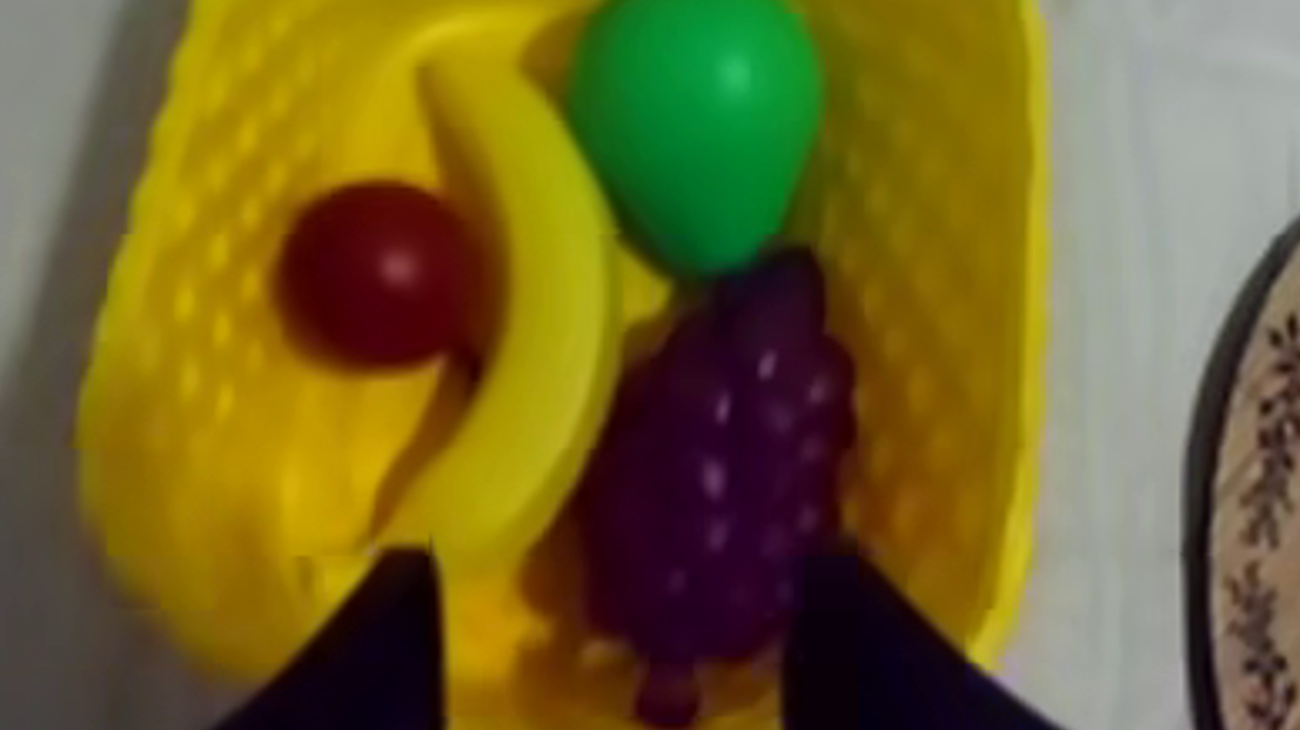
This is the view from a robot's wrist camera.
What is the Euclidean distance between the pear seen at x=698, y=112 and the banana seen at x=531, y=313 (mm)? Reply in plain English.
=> Somewhere around 66 mm.
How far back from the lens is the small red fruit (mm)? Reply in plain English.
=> It's about 315 mm away.
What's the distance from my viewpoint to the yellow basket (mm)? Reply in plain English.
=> 313 mm from the camera.
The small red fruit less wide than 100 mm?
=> Yep.
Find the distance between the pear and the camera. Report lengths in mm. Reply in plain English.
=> It's about 327 mm away.
